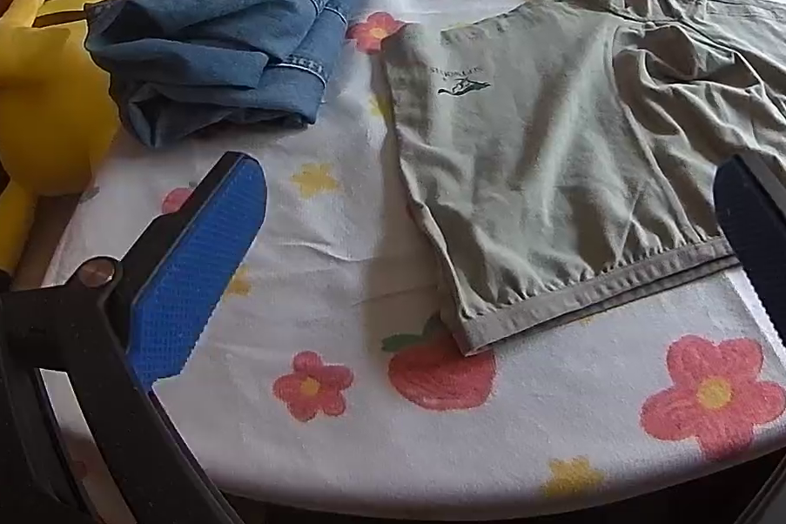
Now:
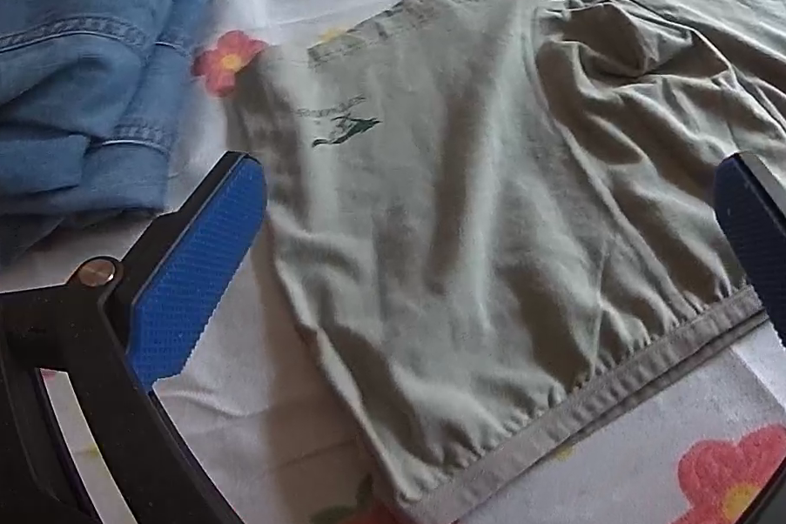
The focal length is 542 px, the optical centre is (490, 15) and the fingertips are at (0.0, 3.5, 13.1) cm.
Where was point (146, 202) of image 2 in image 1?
[306, 112]
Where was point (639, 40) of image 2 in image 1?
[693, 55]
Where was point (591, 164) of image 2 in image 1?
[641, 132]
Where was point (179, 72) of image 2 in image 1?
[339, 31]
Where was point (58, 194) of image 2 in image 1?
[239, 91]
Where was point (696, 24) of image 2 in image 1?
[742, 51]
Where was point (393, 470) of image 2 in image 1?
[460, 294]
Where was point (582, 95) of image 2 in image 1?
[643, 85]
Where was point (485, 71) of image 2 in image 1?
[574, 62]
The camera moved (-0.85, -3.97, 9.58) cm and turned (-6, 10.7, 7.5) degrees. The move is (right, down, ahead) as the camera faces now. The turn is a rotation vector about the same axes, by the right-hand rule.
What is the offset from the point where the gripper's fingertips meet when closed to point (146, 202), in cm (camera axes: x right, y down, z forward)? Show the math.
In image 1: (306, 112)
Lens distortion: too large to triangulate
Depth ~ 19.8 cm
Right of the camera ~ -15.6 cm
Down from the camera ~ 8.5 cm
From the fingertips = (right, down, depth) - fingertips = (-15.6, 8.5, 19.8) - (0.0, 3.5, 13.1) = (-15.6, 5.0, 6.7) cm
Would closing now pinch that exact spot? no
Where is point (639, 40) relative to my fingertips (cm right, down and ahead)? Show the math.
In image 1: (693, 55)
Lens distortion: small
With the camera's turn undone = (693, 55) rotated by (6, -10.7, -7.5) degrees = (584, -21)
Shift in y = -21 - 40 = -61 px
Pixels from centre = -21 - 15 = -36 px
Depth = (focal length * move down - pixels from centre * move ahead) / shift = (542 * (-3.97) - (-36) * 9.58) / (-61) = (-2151.74 - (-344.88)) / (-61) = -1806.86 / (-61) = 29.6 cm
Right of the camera ~ 8.3 cm
Down from the camera ~ 1.4 cm
From the fingertips = (right, down, depth) - fingertips = (8.3, 1.4, 29.6) - (0.0, 3.5, 13.1) = (8.3, -2.1, 16.5) cm
Would closing now pinch that exact spot? no
